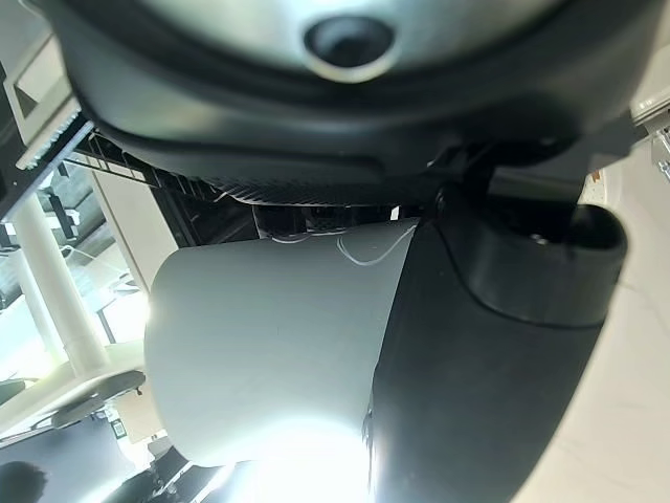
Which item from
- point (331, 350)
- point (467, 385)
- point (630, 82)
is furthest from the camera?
point (331, 350)

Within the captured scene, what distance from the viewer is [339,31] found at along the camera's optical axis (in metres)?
0.045

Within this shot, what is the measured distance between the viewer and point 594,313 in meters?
0.057

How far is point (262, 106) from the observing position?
51 mm

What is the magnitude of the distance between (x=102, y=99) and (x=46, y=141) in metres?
0.303

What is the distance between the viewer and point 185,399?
0.311 ft

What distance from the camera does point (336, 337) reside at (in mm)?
89

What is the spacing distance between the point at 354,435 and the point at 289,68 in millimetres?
91

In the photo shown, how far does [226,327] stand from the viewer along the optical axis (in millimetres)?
96

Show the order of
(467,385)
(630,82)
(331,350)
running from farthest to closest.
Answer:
(331,350) > (467,385) > (630,82)

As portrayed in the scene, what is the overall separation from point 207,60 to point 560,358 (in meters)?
0.080

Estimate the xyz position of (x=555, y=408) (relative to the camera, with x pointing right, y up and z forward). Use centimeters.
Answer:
(4.3, -3.0, 6.6)

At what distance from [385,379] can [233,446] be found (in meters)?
0.056

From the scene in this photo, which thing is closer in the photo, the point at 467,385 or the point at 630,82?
the point at 630,82

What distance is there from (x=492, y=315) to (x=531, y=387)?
0.018 metres

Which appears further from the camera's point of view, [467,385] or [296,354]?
[296,354]

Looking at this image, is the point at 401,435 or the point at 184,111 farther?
the point at 401,435

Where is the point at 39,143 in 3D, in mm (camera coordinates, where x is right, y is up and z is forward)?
(-256, 100, 257)

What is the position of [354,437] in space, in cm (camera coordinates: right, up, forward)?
(0.1, -5.0, 9.2)

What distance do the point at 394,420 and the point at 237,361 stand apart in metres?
0.049

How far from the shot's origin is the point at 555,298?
55 mm

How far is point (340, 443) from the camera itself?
0.093m

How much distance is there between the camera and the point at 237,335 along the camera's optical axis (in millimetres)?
95
